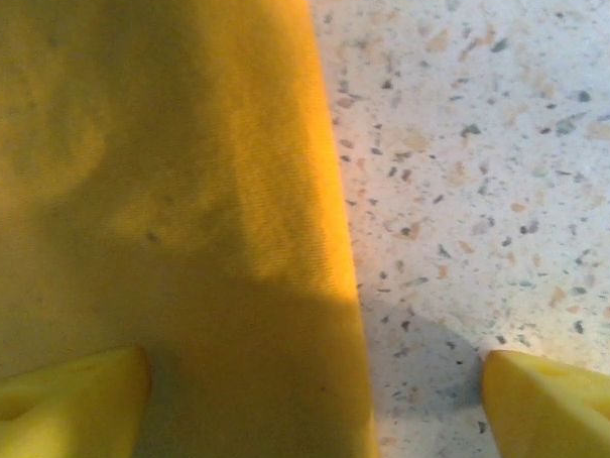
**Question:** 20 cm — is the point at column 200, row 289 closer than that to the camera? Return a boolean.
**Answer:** true

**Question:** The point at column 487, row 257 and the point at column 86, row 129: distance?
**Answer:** around 9.9 cm

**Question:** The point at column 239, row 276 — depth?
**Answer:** around 9.1 cm

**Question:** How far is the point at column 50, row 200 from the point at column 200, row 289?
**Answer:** around 4.7 cm

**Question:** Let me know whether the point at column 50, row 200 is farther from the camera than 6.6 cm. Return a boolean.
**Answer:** true

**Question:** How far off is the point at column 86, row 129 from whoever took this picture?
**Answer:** around 9.6 cm

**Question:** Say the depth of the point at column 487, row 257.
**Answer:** around 8.5 cm

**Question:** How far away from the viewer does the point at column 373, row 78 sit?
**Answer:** around 8.4 cm

